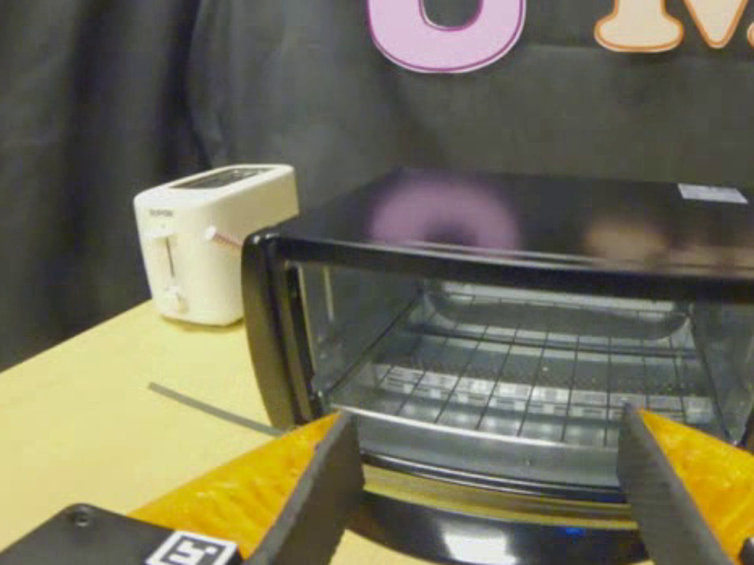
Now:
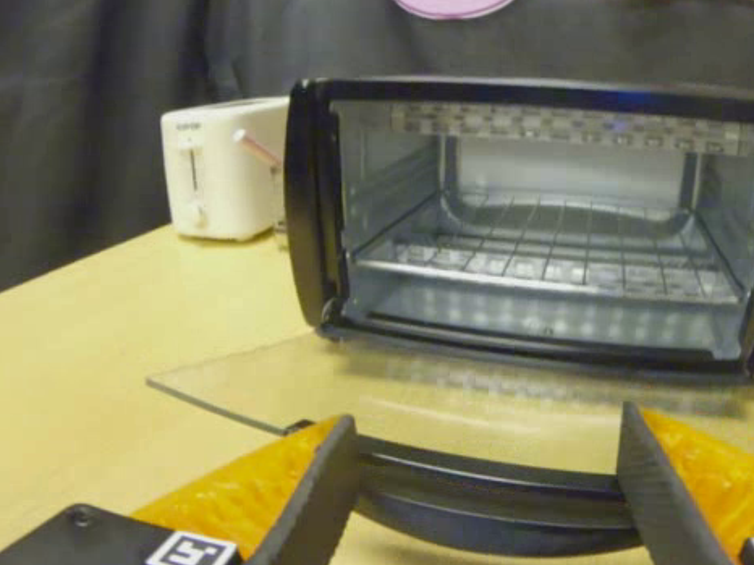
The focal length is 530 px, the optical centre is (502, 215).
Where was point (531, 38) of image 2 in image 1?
[524, 96]
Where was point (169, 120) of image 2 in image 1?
[142, 203]
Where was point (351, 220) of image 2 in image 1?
[322, 364]
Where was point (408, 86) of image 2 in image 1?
[364, 254]
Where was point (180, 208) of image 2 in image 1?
[159, 292]
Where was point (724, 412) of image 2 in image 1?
hidden
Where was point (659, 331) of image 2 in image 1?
hidden
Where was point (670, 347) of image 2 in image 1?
hidden
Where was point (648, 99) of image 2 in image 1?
[638, 278]
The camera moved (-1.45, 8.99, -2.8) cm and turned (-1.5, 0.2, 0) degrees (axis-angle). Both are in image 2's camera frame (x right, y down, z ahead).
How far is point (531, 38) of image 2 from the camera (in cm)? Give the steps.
Match in image 1: (524, 96)
Lens distortion: too large to triangulate
Estimated depth ~ 74.0 cm
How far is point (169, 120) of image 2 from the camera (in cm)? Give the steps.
Match in image 1: (142, 203)
Lens distortion: too large to triangulate
Estimated depth ~ 48.3 cm
